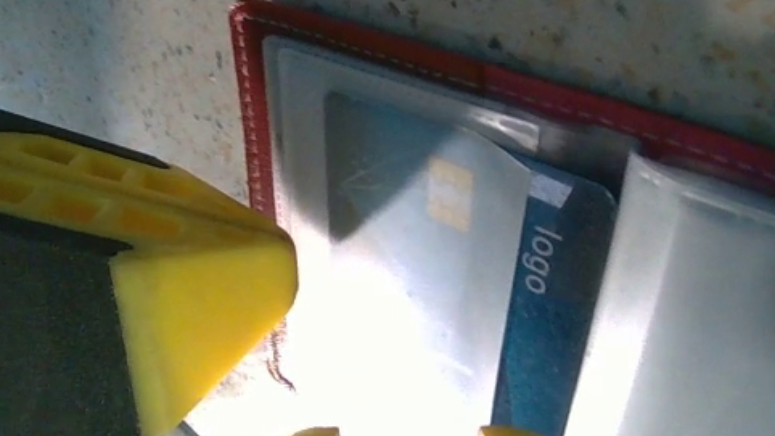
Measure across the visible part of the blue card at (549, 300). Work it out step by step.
True size ≈ 1.3 cm
Edge pixels: (512, 295), (594, 307)
Size in pixels = sqrt((594 - 512)^2 + (307 - 295)^2) = 83 px
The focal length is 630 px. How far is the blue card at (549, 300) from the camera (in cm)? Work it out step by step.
Distance from the camera = focal length * true size / size in pixels = 630 * 1.3 / 83 = 9.9 cm
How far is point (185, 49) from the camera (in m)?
0.15
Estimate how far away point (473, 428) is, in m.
0.12
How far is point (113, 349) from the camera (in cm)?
9.8
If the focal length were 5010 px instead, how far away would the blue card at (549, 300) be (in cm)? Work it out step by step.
Distance from the camera = focal length * true size / size in pixels = 5010 * 1.3 / 83 = 78.5 cm
